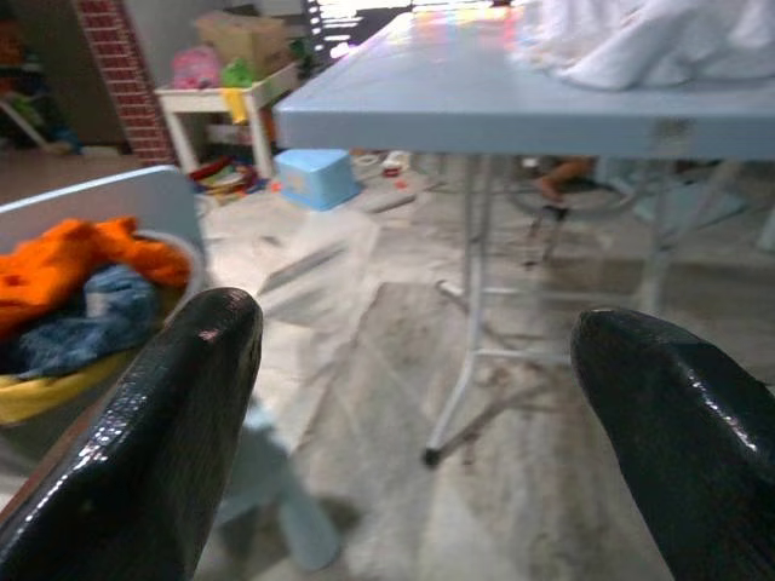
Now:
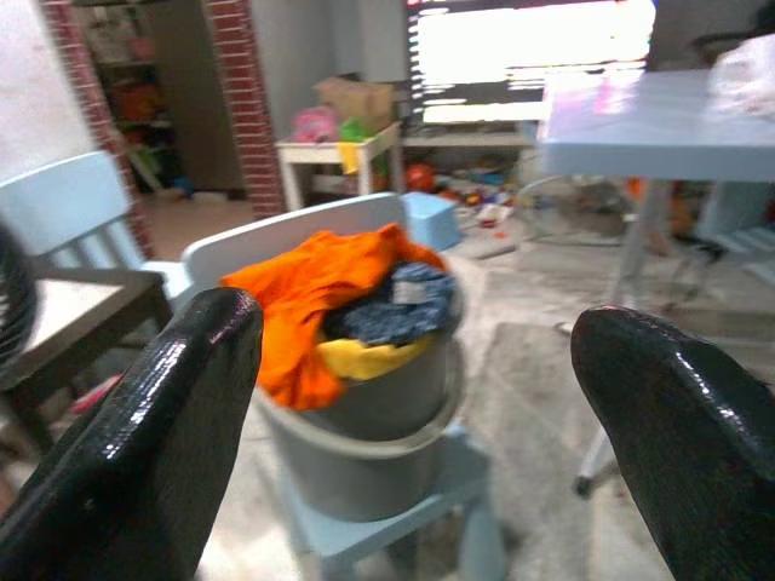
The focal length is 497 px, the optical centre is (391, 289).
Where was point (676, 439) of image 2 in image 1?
on the gripper
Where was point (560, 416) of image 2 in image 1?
[423, 383]
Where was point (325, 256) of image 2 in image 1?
[23, 259]
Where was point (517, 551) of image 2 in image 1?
[353, 530]
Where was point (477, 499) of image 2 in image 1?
[282, 494]
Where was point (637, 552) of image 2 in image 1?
[472, 521]
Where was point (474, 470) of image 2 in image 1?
[273, 466]
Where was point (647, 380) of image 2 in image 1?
on the gripper
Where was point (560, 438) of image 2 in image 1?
[419, 406]
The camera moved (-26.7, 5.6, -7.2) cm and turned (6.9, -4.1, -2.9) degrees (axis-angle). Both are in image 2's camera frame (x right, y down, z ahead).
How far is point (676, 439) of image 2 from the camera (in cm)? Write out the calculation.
Same point in image 1: it moves with the camera, so can't triangulate
Estimated depth ≈ 7.2 cm
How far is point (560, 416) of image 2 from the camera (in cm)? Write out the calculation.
Same point in image 1: (423, 383)
Lens distortion: small
With the camera's turn undone = (423, 383) rotated by (-6.9, 4.1, 2.9) degrees = (454, 450)
Disparity in x = 454 - 560 = -106 px
Pixels from centre = 454 - 391 = 63 px
Depth = (focal length * move right - pixels from centre * move ahead) / disparity = (497 * (-26.7) - 63 * (-7.2)) / (-106) = (-13269.9 - (-453.6)) / (-106) = -12816.3 / (-106) = 120.9 cm
